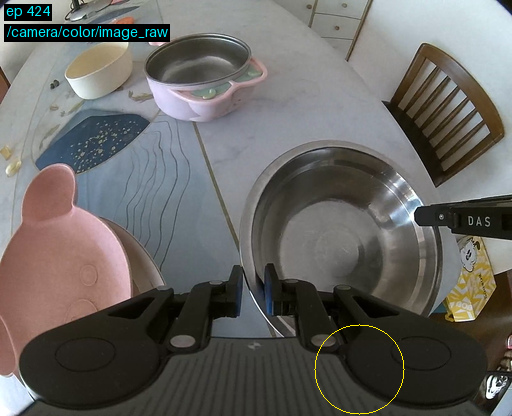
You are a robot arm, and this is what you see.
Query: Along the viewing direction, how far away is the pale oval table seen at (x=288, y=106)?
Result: ~29.6 centimeters
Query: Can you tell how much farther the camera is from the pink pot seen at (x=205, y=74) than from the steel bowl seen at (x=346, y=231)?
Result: ~5.8 centimeters
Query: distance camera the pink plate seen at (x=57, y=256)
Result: ~16.8 centimeters
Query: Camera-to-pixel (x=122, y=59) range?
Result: ~25.5 centimeters
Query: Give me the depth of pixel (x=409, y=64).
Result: ~71.7 centimeters
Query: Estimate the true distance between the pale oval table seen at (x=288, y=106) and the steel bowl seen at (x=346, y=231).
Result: ~18.5 centimeters
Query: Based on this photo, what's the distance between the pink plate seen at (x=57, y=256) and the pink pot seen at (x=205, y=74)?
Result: ~27.4 centimeters
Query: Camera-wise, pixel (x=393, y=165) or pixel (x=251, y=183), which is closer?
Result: pixel (x=393, y=165)
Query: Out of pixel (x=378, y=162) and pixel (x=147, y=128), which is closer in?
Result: pixel (x=378, y=162)
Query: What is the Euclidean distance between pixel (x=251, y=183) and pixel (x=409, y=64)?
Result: ~102.3 centimeters
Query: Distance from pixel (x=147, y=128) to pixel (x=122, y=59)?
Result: ~13.1 centimeters
